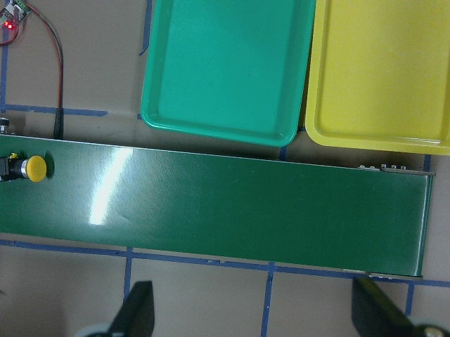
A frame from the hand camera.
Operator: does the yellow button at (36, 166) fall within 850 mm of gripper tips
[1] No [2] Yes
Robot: 2
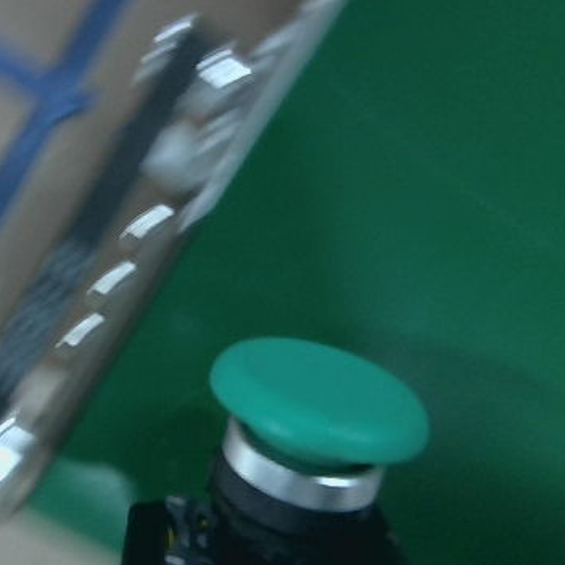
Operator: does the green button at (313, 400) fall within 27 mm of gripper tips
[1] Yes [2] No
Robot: 2
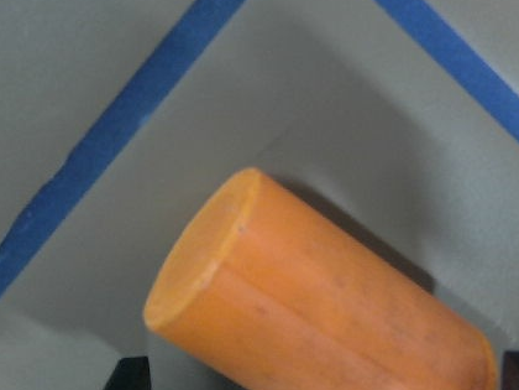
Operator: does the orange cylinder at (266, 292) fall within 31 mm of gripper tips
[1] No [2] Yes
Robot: 1
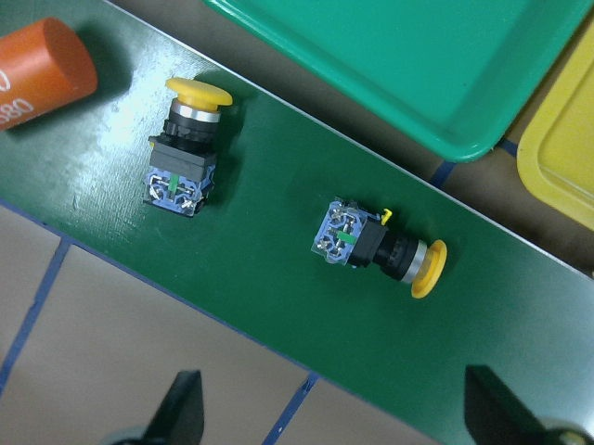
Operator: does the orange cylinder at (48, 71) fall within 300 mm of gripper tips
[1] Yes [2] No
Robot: 1
